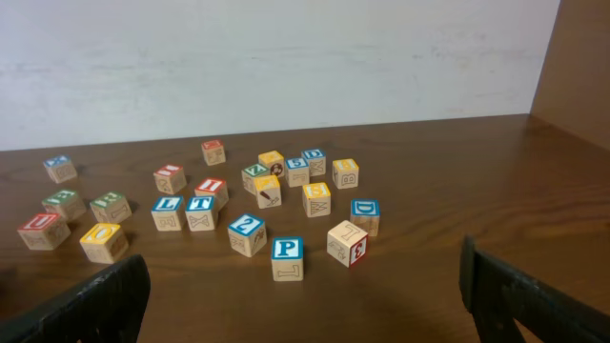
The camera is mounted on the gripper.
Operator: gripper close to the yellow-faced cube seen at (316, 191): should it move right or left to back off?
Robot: Left.
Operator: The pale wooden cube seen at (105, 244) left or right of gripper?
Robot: Left.
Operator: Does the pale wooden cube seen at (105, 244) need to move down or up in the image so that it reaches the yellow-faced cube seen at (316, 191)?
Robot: Up.
